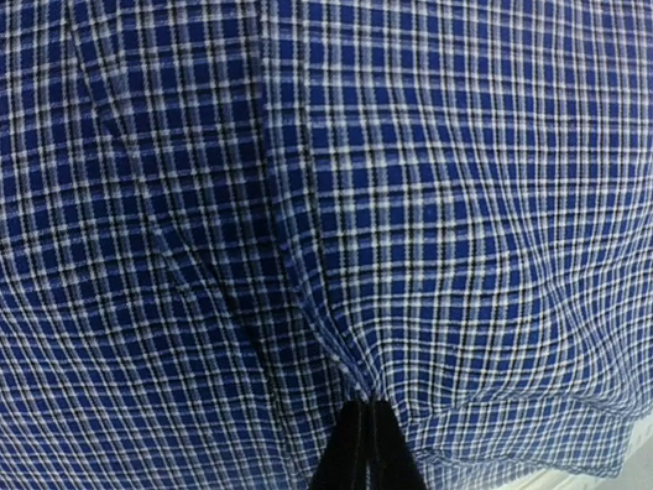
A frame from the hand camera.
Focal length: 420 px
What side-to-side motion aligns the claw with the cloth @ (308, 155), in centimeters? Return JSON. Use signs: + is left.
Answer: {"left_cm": 1.3}
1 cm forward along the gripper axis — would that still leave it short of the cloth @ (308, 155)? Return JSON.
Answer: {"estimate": true}
